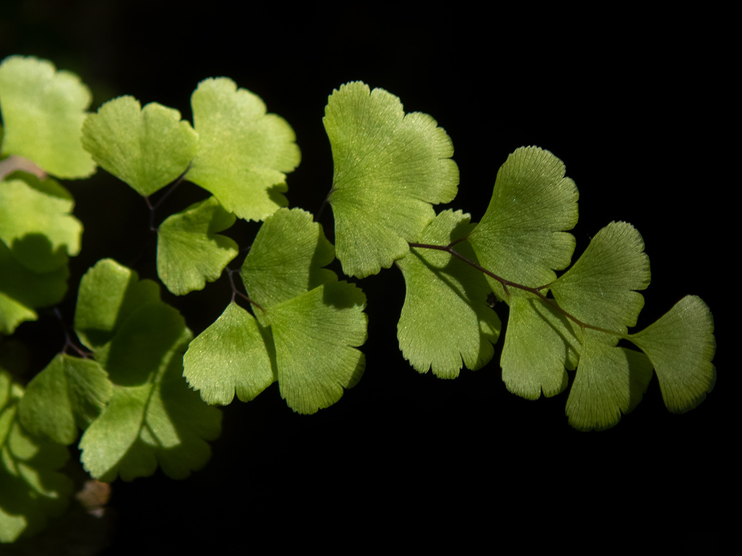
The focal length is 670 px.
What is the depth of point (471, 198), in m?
0.09
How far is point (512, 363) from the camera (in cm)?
6.1
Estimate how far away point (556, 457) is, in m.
0.09
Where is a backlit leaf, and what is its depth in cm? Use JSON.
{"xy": [384, 175], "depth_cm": 6.1}
